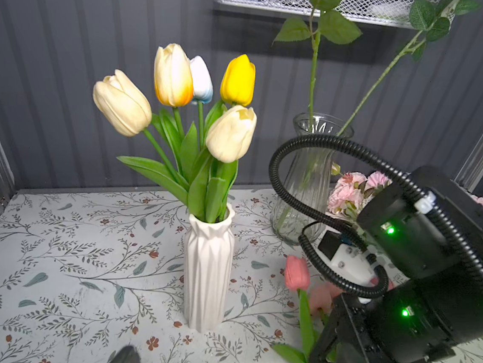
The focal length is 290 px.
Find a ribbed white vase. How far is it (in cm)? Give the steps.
Pixel: (210, 238)
Endpoints: (185, 267), (231, 268)
Apparent size = sqrt((231 - 185)^2 + (268 - 267)^2) = 46 px
Physical size ≈ 5.4 cm
Depth = focal length * physical size / apparent size = 290 * 5.4 / 46 = 34.0 cm
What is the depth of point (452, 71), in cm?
64.8
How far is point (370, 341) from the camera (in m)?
0.25
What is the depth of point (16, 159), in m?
0.58
